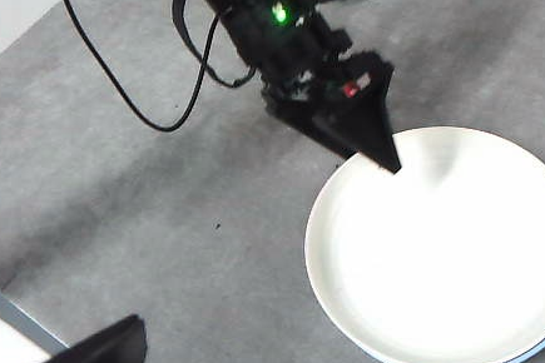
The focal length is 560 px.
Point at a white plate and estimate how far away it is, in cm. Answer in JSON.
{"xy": [449, 263], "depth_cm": 43.4}
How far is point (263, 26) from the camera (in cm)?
34.1
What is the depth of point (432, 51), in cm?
56.9
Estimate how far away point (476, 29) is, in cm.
57.1
